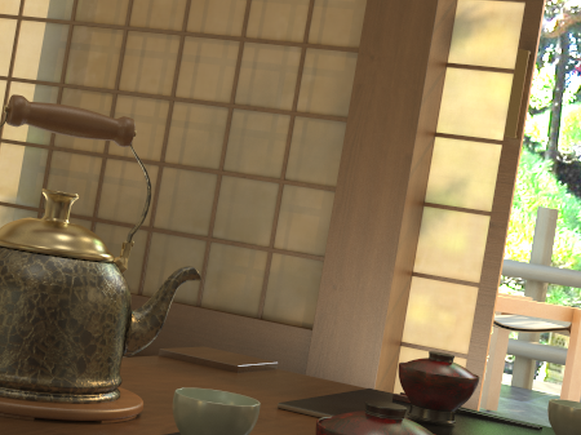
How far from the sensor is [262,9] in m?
4.24

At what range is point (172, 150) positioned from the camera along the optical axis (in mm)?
4353

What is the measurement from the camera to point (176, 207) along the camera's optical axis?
170 inches

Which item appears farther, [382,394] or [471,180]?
[471,180]

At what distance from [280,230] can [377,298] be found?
19.1 inches

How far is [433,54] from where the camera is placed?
3884mm

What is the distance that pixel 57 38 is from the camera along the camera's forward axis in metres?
4.61

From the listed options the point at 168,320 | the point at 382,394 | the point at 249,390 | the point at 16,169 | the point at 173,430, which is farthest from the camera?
the point at 16,169

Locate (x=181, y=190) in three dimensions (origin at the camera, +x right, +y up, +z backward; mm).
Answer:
(-405, 101, -4320)

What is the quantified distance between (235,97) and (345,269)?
31.8 inches

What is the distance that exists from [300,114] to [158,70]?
0.63 meters

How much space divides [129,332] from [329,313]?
277 cm

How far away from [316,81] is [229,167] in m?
0.46

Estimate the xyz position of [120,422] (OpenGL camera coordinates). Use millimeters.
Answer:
(-162, -197, -1109)

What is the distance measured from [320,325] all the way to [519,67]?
3.66 ft

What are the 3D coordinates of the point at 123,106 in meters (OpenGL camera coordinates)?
(-0.64, 0.43, -4.46)

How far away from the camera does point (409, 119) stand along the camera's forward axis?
12.7ft

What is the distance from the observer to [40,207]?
4.58m

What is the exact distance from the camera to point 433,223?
13.1 ft

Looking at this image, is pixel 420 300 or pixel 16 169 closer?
pixel 420 300

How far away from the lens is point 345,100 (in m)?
4.07

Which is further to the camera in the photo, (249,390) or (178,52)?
(178,52)

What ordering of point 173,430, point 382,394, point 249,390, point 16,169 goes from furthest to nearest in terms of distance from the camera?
point 16,169 → point 382,394 → point 249,390 → point 173,430
